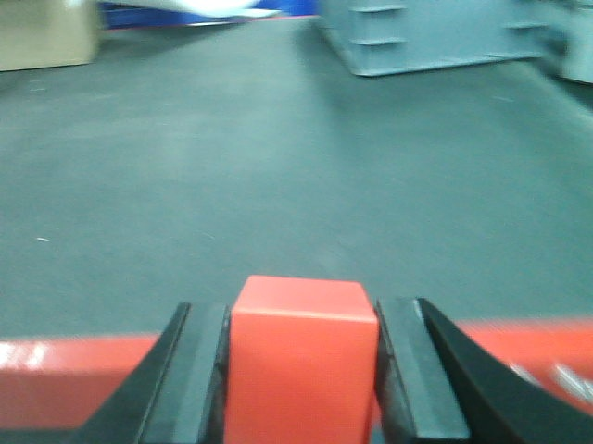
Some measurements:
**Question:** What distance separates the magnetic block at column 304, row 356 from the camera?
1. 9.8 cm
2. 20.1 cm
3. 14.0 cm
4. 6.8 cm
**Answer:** 1.

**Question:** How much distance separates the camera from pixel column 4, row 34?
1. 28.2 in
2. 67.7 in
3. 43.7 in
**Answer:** 3.

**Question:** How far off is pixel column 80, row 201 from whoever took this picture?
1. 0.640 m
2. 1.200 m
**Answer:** 1.

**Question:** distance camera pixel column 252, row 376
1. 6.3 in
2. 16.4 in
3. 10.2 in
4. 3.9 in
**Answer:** 4.

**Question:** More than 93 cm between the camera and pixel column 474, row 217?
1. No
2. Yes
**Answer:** 1.

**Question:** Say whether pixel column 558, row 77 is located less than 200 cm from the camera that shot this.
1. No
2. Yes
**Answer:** 2.

